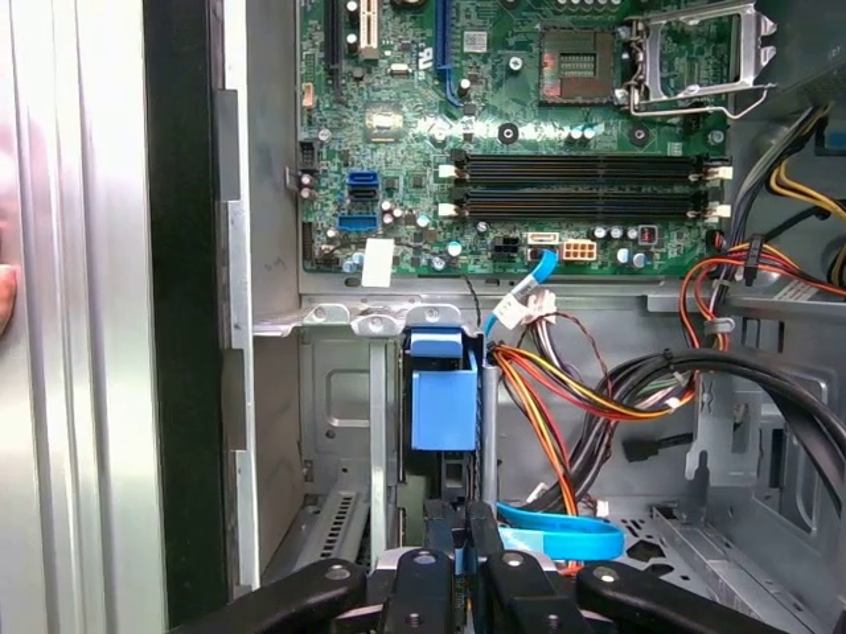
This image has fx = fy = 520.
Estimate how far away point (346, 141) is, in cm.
30.2
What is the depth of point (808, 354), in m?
0.235
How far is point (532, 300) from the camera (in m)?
0.311
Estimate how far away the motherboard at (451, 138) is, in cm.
29.9
